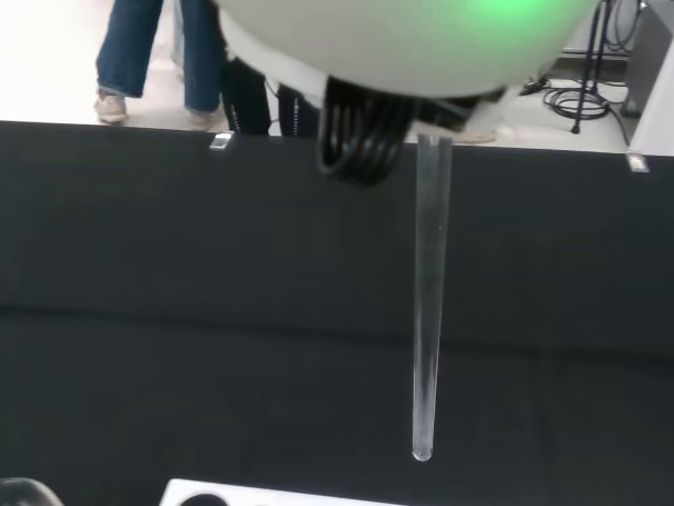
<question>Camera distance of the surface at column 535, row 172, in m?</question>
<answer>0.79 m.</answer>
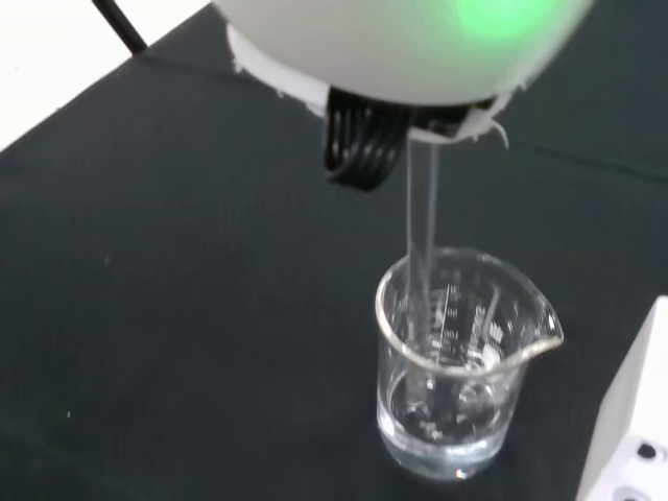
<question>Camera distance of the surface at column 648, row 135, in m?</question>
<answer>0.50 m.</answer>
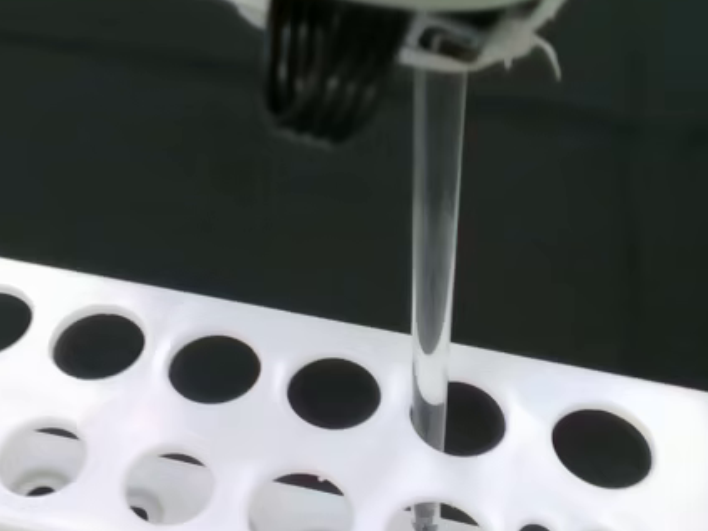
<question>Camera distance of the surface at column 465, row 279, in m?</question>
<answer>0.39 m.</answer>
